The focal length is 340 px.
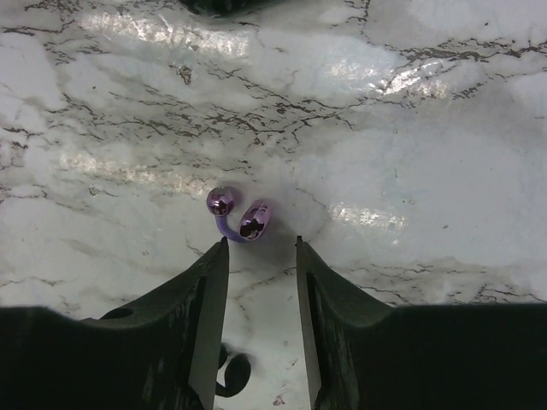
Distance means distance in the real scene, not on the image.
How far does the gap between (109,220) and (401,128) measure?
0.141 metres

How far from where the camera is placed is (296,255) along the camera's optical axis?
6.44 inches

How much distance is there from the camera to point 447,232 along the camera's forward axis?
15.7cm

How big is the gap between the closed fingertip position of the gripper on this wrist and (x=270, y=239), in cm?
1.3

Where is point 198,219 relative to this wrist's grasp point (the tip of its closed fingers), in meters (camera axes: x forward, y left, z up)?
(0.010, 0.030, 0.013)

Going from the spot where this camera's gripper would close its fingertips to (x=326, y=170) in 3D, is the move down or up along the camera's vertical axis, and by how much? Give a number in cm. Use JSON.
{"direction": "up", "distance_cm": 3.6}

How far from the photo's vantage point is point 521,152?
0.143 meters

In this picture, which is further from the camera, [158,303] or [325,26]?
[325,26]

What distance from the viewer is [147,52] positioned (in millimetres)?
135

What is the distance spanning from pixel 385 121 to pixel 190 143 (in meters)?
0.084

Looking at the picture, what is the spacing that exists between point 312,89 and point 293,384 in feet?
0.526

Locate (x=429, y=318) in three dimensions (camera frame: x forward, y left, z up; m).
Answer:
(0.033, -0.015, -0.011)

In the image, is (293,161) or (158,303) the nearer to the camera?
(158,303)

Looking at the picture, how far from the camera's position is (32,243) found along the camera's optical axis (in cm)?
16.7

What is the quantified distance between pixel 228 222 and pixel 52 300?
108 mm

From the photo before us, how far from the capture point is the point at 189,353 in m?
0.082

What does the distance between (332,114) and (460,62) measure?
5.4cm

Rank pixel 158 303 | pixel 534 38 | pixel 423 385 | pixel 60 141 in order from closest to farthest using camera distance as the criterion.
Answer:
pixel 423 385 → pixel 158 303 → pixel 534 38 → pixel 60 141

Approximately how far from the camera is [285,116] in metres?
0.142

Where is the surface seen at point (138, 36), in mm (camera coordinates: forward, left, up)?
(133, 55, 68)

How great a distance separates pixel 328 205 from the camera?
15.4cm

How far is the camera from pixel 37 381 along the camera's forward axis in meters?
0.036

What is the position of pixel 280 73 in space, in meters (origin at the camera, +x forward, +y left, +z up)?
(0.136, -0.002, 0.054)

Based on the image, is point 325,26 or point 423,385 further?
point 325,26

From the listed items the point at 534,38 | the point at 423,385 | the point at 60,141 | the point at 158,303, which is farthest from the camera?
the point at 60,141

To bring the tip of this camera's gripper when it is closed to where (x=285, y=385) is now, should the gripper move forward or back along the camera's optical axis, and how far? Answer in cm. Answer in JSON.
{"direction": "forward", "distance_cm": 4.3}
